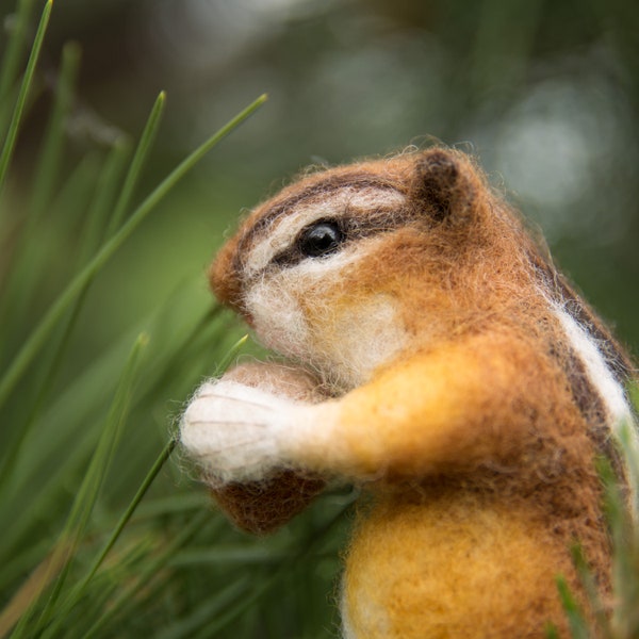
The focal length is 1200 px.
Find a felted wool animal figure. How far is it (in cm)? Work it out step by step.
Location: (415, 395)
Opposite edges: (313, 174), (526, 634)
Apparent size = sqrt((526 - 313)**2 + (634 - 174)**2) = 507 px
Real size ~ 7.2 cm
Depth = focal length * real size / apparent size = 1200 * 7.2 / 507 = 17.0 cm
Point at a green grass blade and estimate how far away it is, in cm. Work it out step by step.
Location: (85, 494)
Opposite edges: (32, 635), (145, 337)
Apparent size = sqrt((145 - 32)**2 + (635 - 337)**2) = 319 px
Real size ~ 4.6 cm
Depth = focal length * real size / apparent size = 1200 * 4.6 / 319 = 17.3 cm
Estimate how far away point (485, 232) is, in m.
0.180
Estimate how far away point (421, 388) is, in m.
0.162
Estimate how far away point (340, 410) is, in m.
0.163
